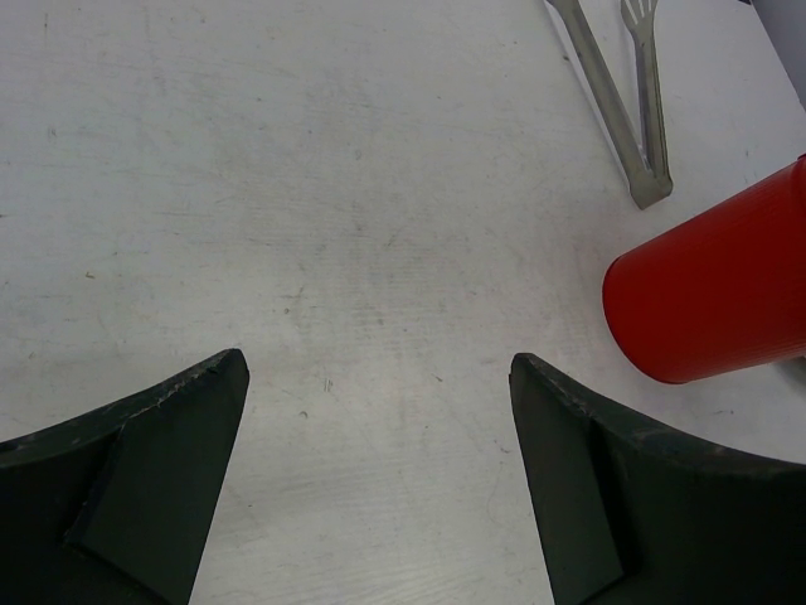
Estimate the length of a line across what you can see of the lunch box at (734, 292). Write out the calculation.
Real span: about 9.5 cm
Endpoints: (694, 218), (771, 360)
Apparent span = sqrt((771 - 694)^2 + (360 - 218)^2) = 162 px
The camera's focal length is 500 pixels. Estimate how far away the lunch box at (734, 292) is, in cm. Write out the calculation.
Depth = focal length * real span / apparent span = 500 * 9.5 / 162 = 29.3 cm
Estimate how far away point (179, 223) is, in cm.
26.0
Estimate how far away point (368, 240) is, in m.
0.301
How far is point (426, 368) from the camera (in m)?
0.287
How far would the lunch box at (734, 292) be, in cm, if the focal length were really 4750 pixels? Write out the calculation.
Depth = focal length * real span / apparent span = 4750 * 9.5 / 162 = 278.5 cm
